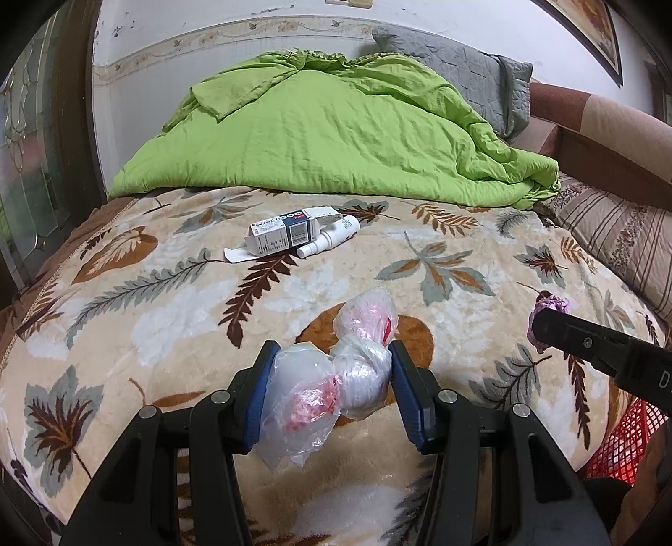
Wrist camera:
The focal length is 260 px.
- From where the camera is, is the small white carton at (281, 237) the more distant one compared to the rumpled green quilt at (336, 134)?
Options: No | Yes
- No
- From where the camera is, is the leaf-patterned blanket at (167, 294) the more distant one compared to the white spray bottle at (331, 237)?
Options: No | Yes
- No
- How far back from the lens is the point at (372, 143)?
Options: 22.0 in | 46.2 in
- 22.0 in
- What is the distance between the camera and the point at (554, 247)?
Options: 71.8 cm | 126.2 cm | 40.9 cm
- 40.9 cm
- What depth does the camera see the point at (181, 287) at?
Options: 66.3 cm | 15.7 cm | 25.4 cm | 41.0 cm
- 25.4 cm
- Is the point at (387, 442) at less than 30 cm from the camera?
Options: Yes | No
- Yes
